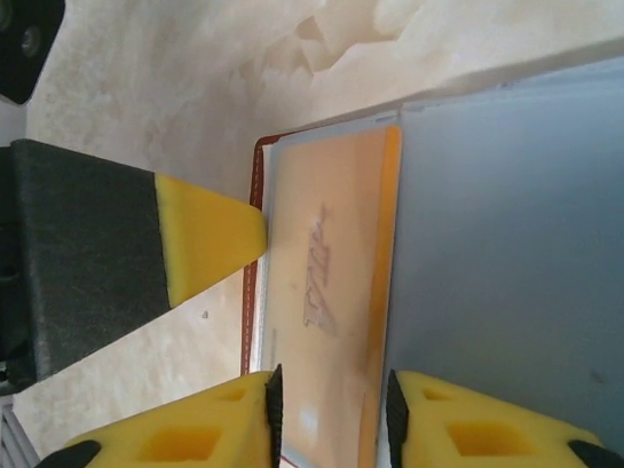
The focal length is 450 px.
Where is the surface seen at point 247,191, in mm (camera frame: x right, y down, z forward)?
(-24, -16, 172)

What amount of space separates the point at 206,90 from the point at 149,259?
107 mm

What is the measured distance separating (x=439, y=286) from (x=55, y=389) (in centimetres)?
39.2

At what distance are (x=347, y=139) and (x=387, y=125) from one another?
0.041 ft

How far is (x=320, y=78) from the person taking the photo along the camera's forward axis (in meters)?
0.142

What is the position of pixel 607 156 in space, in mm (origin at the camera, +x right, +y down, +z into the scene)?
(52, -14, 76)

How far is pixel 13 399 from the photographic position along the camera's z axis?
568 mm

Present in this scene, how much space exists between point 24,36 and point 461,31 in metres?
0.137

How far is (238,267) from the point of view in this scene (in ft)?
0.449

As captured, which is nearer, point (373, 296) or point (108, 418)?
point (373, 296)

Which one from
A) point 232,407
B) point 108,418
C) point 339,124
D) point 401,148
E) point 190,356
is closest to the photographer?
point 232,407

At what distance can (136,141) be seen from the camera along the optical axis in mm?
260

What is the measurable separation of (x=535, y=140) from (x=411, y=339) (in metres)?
0.052

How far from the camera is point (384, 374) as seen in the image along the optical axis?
0.368 feet

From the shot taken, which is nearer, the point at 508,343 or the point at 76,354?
the point at 508,343

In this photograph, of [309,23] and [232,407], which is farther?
[309,23]

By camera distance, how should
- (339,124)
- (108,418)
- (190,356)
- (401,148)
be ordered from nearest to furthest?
1. (401,148)
2. (339,124)
3. (190,356)
4. (108,418)

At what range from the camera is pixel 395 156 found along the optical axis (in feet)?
0.355

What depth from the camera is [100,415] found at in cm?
29.7

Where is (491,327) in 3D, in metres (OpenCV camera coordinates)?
(0.037, 0.019, 0.092)

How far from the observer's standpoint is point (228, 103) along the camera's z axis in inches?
7.25

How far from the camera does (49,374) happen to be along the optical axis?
113 millimetres

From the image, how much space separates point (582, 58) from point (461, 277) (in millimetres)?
50
